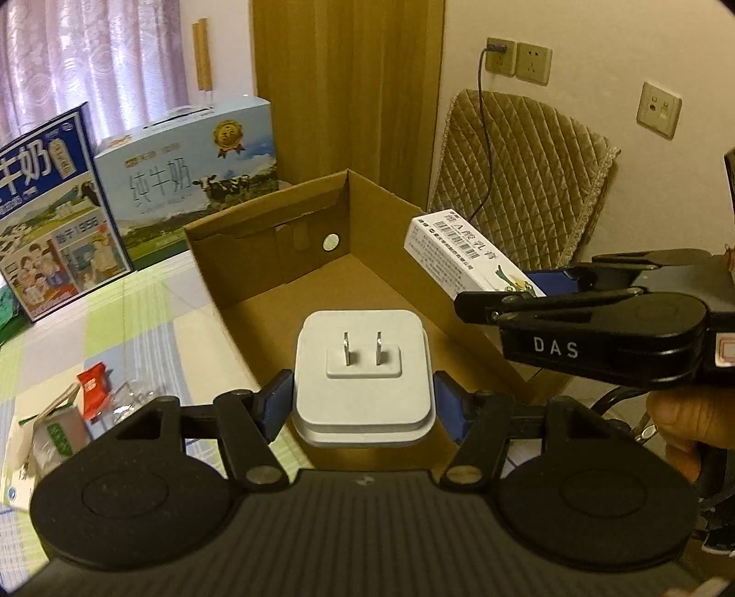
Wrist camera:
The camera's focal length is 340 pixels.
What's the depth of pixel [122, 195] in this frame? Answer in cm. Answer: 38.3 cm
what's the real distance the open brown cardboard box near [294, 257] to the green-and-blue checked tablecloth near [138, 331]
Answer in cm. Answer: 23.1 cm
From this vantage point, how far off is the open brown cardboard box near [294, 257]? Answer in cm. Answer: 42.7 cm
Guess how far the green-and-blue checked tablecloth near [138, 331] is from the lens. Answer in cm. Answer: 37.4 cm
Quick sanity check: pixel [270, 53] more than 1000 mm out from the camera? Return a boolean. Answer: false
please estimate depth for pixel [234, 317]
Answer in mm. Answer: 394 mm
